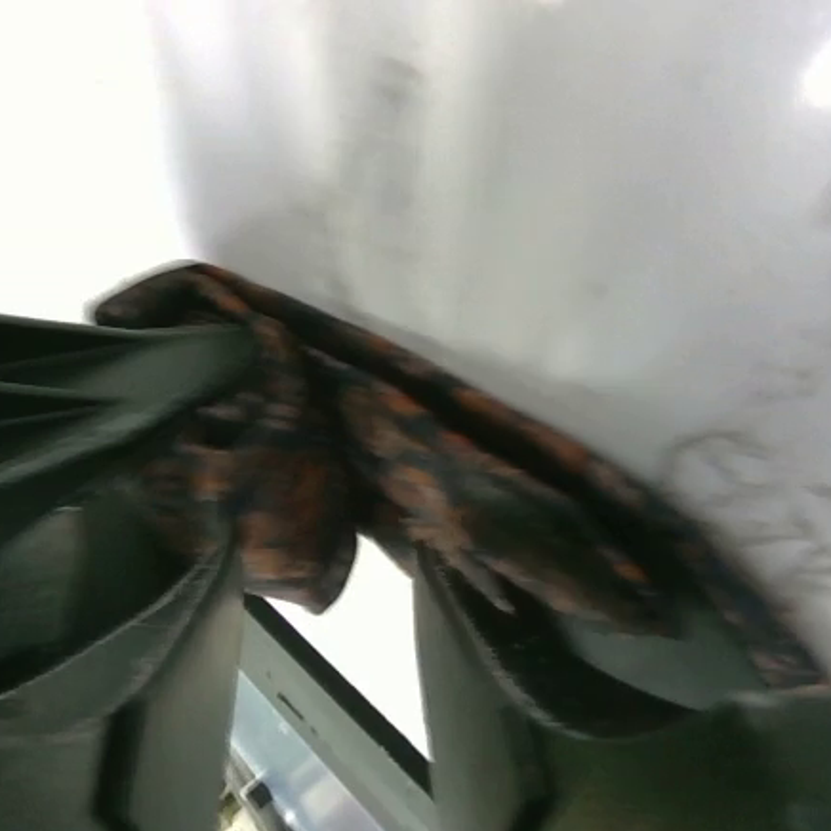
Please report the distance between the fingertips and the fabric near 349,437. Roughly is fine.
3 centimeters

